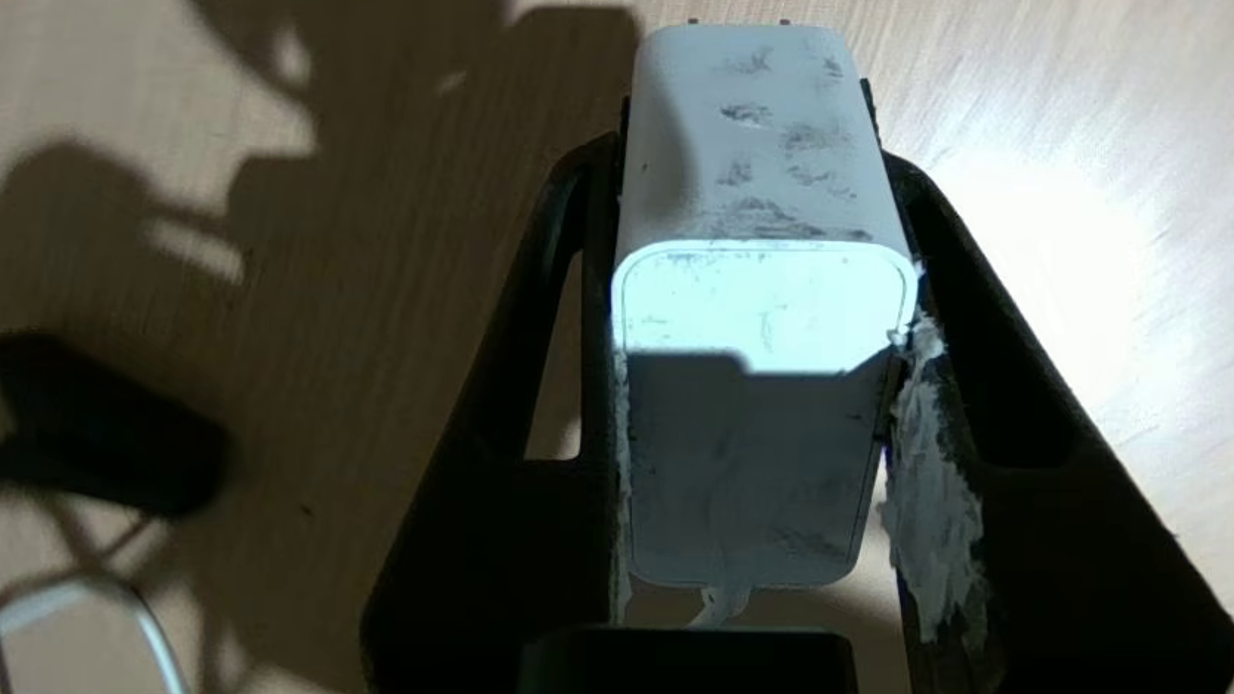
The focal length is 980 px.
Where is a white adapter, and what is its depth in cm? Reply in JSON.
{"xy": [764, 287], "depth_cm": 9.5}
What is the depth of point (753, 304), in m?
0.10
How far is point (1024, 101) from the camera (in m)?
0.22
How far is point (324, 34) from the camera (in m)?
0.23
